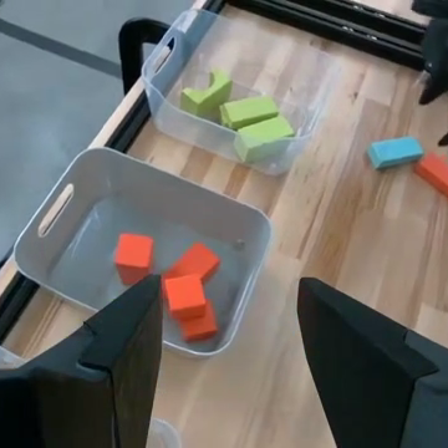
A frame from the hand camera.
**Question:** Loading items starting from the right side of the image, is the blue block at (397,151) loaded after or before the small red-orange cube at (135,244)?
**Answer:** Before

**Question:** If y grows downward from the top of the photo, does the blue block at (397,151) have a smaller y than the small red-orange cube at (135,244)?
**Answer:** Yes

**Question:** If the camera image were accidentally flipped horizontally twice, which side of the gripper would the small red-orange cube at (135,244) be on, left or right?
**Answer:** Left

**Question:** If the gripper's lateral error is its position minus the blue block at (397,151)'s, with leftward positive in the camera view, is that error negative or positive?
**Answer:** Positive

**Question:** For a loop over y counting up from 0 in top-left-origin pixel coordinates, which is reached first, the blue block at (397,151) or the small red-orange cube at (135,244)?
**Answer:** The blue block

